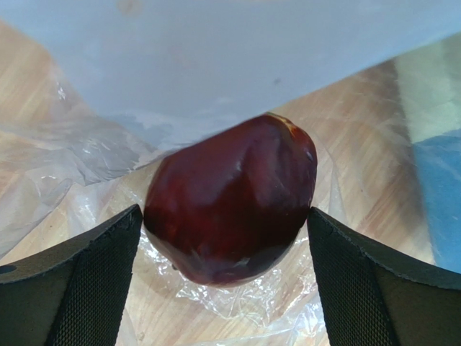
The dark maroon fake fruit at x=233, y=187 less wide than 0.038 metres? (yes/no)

No.

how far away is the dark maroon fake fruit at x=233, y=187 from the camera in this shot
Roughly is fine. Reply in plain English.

The dark maroon fake fruit at x=233, y=187 sits 13 centimetres from the camera.

